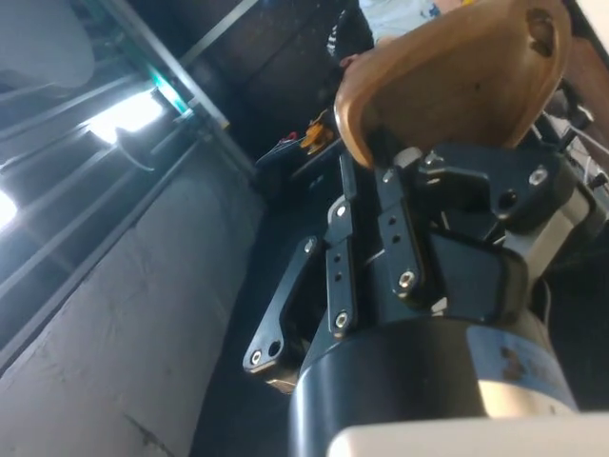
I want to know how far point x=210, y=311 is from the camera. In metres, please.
Approximately 3.329 m.
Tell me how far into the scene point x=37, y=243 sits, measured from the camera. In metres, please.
Approximately 2.564 m.
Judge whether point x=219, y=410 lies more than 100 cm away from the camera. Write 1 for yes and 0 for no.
1
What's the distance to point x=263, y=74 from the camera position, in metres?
Approximately 5.086 m.
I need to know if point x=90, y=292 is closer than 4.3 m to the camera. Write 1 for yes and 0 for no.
1
